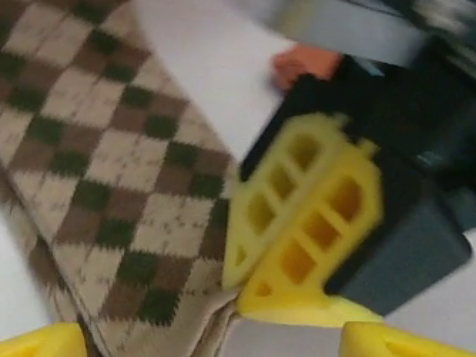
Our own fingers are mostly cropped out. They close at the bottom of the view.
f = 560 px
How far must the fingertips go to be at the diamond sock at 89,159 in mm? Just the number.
116
